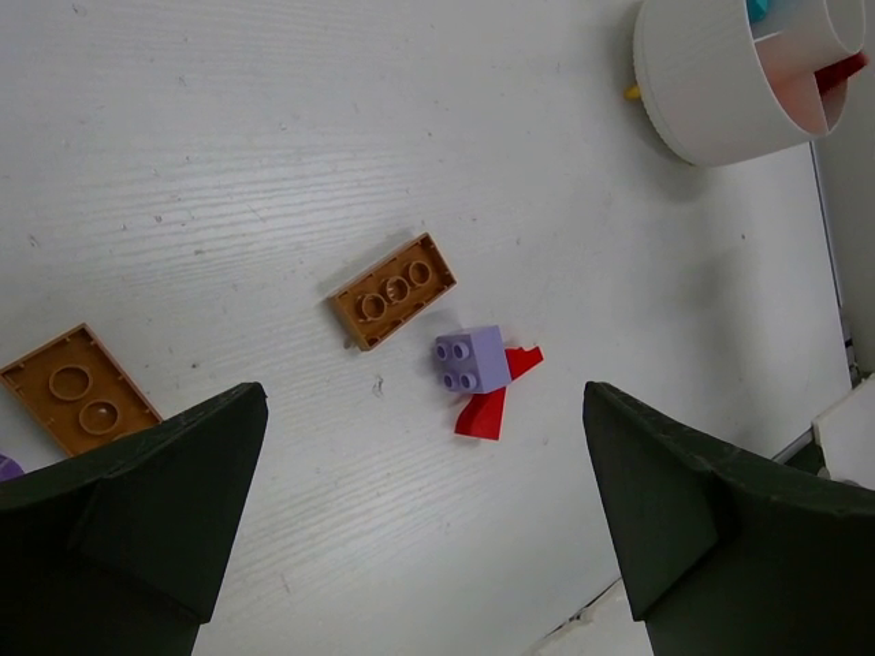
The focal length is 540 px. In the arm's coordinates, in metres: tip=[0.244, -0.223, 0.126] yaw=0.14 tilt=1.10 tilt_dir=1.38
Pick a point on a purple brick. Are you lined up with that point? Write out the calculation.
Purple brick: at (472, 361)
Where the gripper would land if lowered straight down: (292, 396)
Error right in the picture ≈ 0.083 m
Error up in the picture ≈ 0.017 m
Picture right, in the arm's axes = (cos(yaw), sin(yaw)) = (cos(0.14), sin(0.14)) = (0.990, 0.140)
Picture up, in the arm's axes = (-sin(yaw), cos(yaw)) = (-0.140, 0.990)
Move = error right * picture right + error up * picture up = 0.083 * (0.990, 0.140) + 0.017 * (-0.140, 0.990) = (0.080, 0.028) m
Goal = tip + move = (0.244, -0.223) + (0.080, 0.028) = (0.324, -0.195) m
Distance to move = sqrt(0.080^2 + 0.028^2) = 0.085 m
Lined up (within 0.02 m)? 0.085 >= 0.02, so no
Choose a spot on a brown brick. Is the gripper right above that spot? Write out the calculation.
Brown brick: at (394, 290)
Where the gripper would land if lowered straight down: (292, 396)
Error right in the picture ≈ 0.049 m
Error up in the picture ≈ 0.054 m
Picture right, in the arm's axes = (cos(yaw), sin(yaw)) = (cos(0.14), sin(0.14)) = (0.990, 0.140)
Picture up, in the arm's axes = (-sin(yaw), cos(yaw)) = (-0.140, 0.990)
Move = error right * picture right + error up * picture up = 0.049 * (0.990, 0.140) + 0.054 * (-0.140, 0.990) = (0.041, 0.060) m
Goal = tip + move = (0.244, -0.223) + (0.041, 0.060) = (0.285, -0.163) m
Distance to move = sqrt(0.041^2 + 0.060^2) = 0.073 m
Lined up (within 0.02 m)? 0.073 >= 0.02, so no
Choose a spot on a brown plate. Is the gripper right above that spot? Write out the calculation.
Brown plate: at (77, 390)
Where the gripper would land if lowered straight down: (292, 396)
Error right in the picture ≈ -0.083 m
Error up in the picture ≈ 0.003 m
Picture right, in the arm's axes = (cos(yaw), sin(yaw)) = (cos(0.14), sin(0.14)) = (0.990, 0.140)
Picture up, in the arm's axes = (-sin(yaw), cos(yaw)) = (-0.140, 0.990)
Move = error right * picture right + error up * picture up = -0.083 * (0.990, 0.140) + 0.003 * (-0.140, 0.990) = (-0.083, -0.009) m
Goal = tip + move = (0.244, -0.223) + (-0.083, -0.009) = (0.161, -0.232) m
Distance to move = sqrt((-0.083)^2 + (-0.009)^2) = 0.083 m
Lined up (within 0.02 m)? 0.083 >= 0.02, so no
